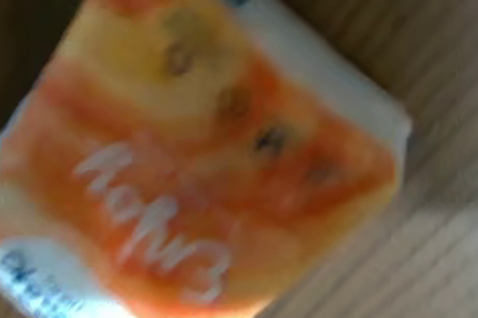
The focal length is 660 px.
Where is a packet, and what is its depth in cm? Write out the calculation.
Position in the image: (195, 154)
Opposite edges: (51, 62), (291, 284)
Size in the image = sqrt((291 - 51)^2 + (284 - 62)^2) = 327 px
Physical size: about 4.7 cm
Depth = focal length * physical size / size in the image = 660 * 4.7 / 327 = 9.5 cm
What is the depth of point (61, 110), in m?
0.095
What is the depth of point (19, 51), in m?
0.133
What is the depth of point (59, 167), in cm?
9.9
